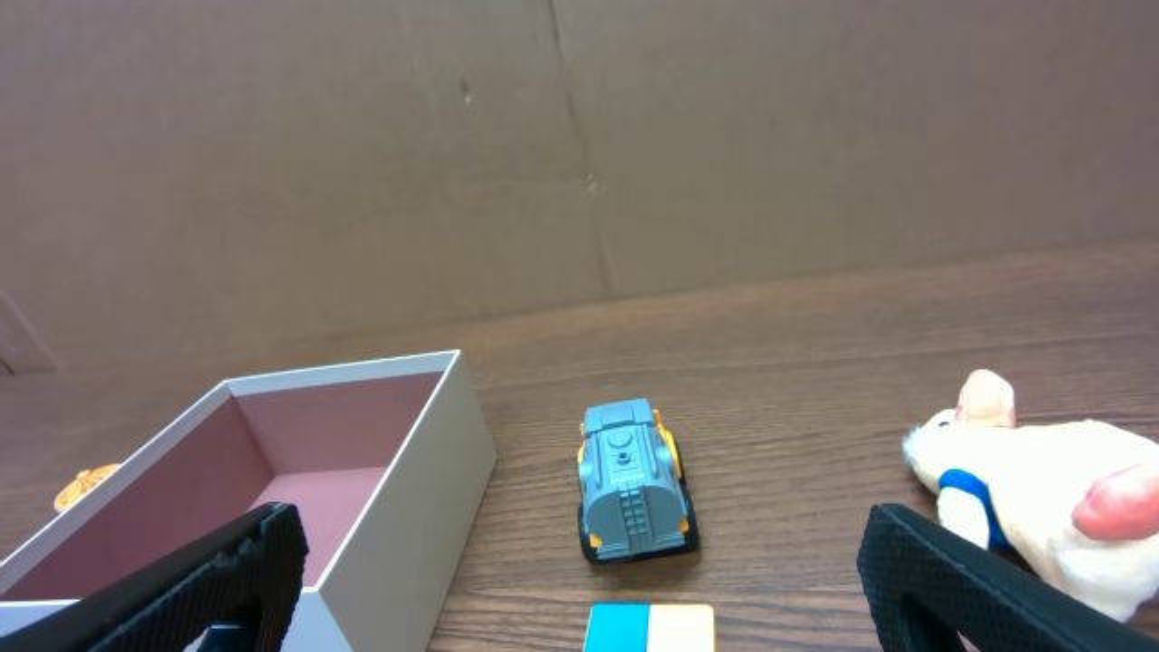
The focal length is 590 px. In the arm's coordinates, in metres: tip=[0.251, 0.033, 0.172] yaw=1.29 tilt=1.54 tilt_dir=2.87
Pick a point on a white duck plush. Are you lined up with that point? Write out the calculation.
White duck plush: pixel (1044, 488)
Going straight down, the gripper lands: below the picture
Offset right in the picture ≈ 0.170 m
Offset up in the picture ≈ 0.120 m
Picture right, in the arm's axes = (cos(yaw), sin(yaw)) = (cos(1.29), sin(1.29)) = (0.277, 0.961)
Picture up, in the arm's axes = (-sin(yaw), cos(yaw)) = (-0.961, 0.277)
Move = offset right · picture right + offset up · picture up = 0.170 · (0.277, 0.961) + 0.120 · (-0.961, 0.277) = (-0.068, 0.197) m
Target = tip + move = (0.251, 0.033) + (-0.068, 0.197) = (0.183, 0.230) m
Length of the move = √((-0.068)² + 0.197²) = 0.208 m
Lined up (within 0.02 m)? 0.208 ≥ 0.02, so no
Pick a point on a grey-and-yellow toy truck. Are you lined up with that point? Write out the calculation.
Grey-and-yellow toy truck: pixel (638, 517)
Going straight down, the gripper lands: below the picture
Offset right in the picture ≈ 0.000 m
Offset up in the picture ≈ 0.147 m
Picture right, in the arm's axes = (cos(yaw), sin(yaw)) = (cos(1.29), sin(1.29)) = (0.277, 0.961)
Picture up, in the arm's axes = (-sin(yaw), cos(yaw)) = (-0.961, 0.277)
Move = offset right · picture right + offset up · picture up = 0.000 · (0.277, 0.961) + 0.147 · (-0.961, 0.277) = (-0.141, 0.041) m
Target = tip + move = (0.251, 0.033) + (-0.141, 0.041) = (0.110, 0.074) m
Length of the move = √((-0.141)² + 0.041²) = 0.147 m
Lined up (within 0.02 m)? 0.147 ≥ 0.02, so no
